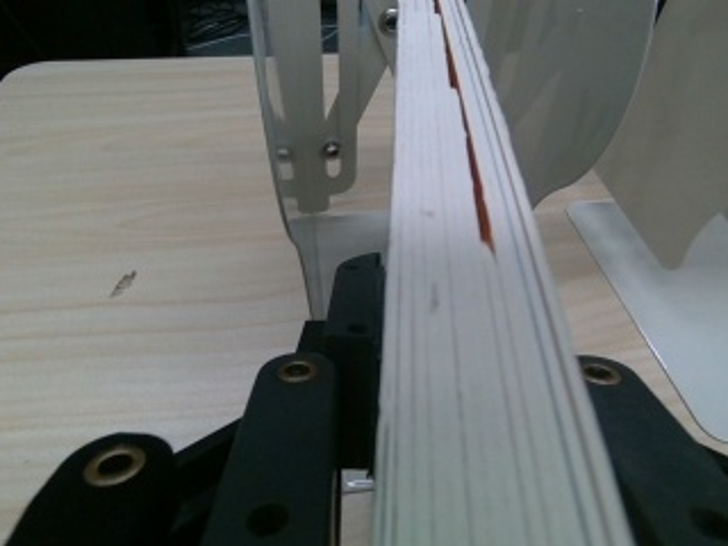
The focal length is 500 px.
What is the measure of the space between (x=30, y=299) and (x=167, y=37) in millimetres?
1292

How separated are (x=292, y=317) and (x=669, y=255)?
0.532ft

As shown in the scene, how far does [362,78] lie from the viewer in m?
0.206

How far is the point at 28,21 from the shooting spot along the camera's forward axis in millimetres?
1087

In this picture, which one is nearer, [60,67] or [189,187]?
[189,187]

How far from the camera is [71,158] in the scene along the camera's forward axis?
0.912 feet

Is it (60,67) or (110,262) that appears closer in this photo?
(110,262)

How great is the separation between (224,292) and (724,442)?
205mm

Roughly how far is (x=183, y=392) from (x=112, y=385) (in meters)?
0.026

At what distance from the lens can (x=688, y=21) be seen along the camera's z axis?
0.184 m

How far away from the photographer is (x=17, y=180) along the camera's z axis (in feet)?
0.865

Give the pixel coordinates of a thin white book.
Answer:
[478,342]

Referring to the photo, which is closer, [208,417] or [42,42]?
[208,417]

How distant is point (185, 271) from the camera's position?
0.224 meters

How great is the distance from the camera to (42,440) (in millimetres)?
171

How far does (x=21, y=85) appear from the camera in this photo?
1.076ft

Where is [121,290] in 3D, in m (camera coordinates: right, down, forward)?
(-0.104, 0.007, 0.216)

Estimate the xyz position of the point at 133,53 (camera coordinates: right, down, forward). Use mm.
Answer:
(-557, -531, 1205)
